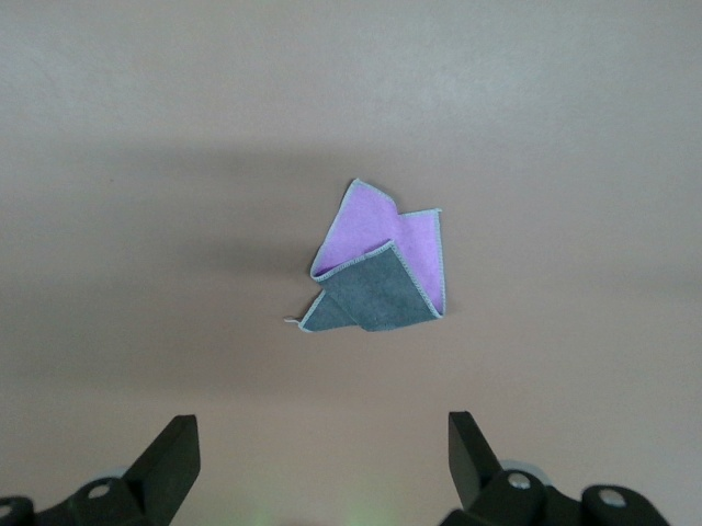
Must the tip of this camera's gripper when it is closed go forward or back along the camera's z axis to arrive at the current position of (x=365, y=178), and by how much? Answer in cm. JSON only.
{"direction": "forward", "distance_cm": 28.5}

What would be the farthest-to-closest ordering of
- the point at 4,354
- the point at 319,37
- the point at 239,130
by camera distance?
the point at 4,354, the point at 239,130, the point at 319,37

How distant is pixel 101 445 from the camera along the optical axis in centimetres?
58.1

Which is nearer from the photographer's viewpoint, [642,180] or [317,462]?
[642,180]

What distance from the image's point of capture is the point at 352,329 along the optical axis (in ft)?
1.670

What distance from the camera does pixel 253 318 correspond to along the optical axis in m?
0.508

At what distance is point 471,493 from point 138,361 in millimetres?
517

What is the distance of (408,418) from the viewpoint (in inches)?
21.57

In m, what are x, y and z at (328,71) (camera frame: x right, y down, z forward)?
(-0.024, -0.189, 0.414)

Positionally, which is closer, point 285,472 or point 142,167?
point 142,167

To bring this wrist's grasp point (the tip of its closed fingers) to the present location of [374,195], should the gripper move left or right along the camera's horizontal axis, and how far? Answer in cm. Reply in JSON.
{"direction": "right", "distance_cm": 3.3}

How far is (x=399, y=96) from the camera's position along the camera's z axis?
420mm

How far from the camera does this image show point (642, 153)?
42.9 cm

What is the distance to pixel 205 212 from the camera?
46.7cm

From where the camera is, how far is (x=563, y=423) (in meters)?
0.542

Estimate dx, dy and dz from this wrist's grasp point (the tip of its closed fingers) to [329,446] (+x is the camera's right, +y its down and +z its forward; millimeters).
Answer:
(-21, 185, 404)

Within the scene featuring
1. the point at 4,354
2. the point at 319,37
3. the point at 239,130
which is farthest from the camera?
the point at 4,354

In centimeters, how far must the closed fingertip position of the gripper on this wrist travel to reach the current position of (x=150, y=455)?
6.4

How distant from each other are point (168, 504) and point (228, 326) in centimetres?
39.9

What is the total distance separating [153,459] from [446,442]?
1.669 feet

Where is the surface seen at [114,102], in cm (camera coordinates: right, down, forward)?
(-24.5, -16.7, 43.1)

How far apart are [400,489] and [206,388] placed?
301 mm

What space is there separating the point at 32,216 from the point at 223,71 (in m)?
0.277

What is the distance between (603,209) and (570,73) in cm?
14.5

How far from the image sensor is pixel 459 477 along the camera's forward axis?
5.32 inches

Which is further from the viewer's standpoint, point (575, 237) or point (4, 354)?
point (4, 354)

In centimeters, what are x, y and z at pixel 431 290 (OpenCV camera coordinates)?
(8.9, 3.0, 48.6)
